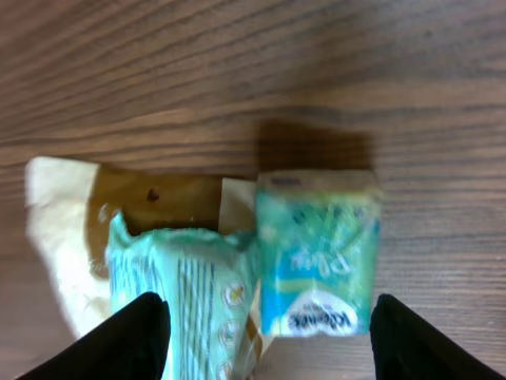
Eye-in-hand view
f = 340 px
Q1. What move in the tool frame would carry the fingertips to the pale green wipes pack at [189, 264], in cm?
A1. 3.2 cm to the left, 2.6 cm down, 5.4 cm forward

